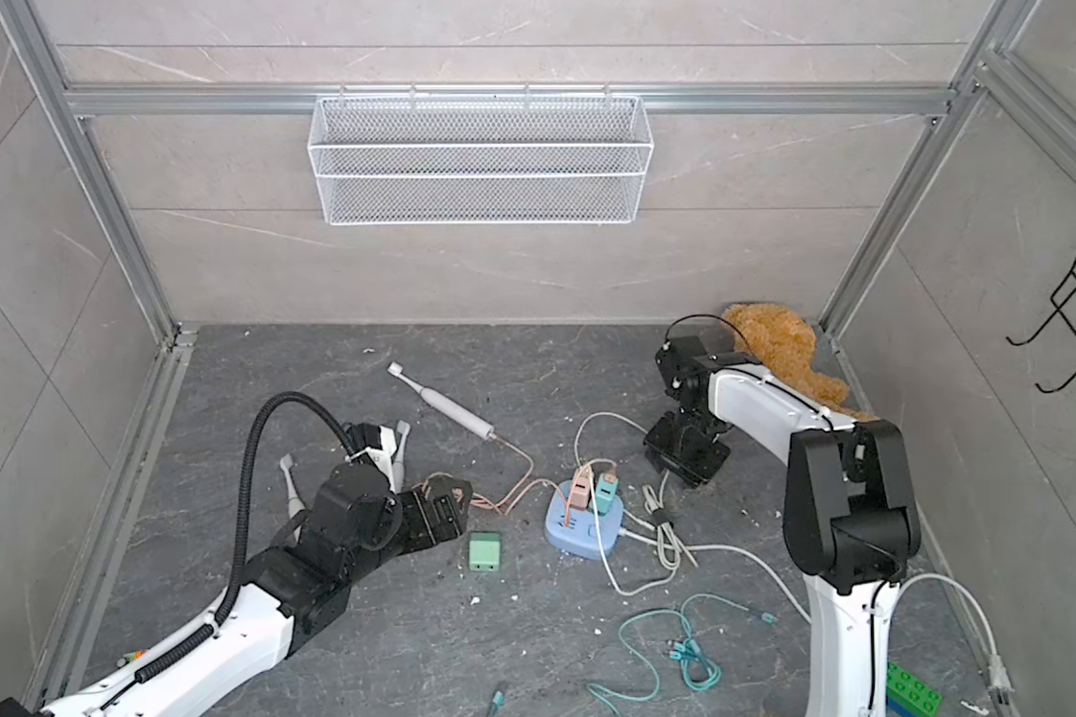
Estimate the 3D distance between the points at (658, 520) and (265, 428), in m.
0.583
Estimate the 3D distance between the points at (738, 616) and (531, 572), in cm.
27.1
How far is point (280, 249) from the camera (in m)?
1.149
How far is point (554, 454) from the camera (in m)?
1.063
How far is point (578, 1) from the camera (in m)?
0.850
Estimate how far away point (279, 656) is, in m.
0.570
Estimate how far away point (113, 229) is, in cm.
106.6
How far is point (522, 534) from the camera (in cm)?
97.8
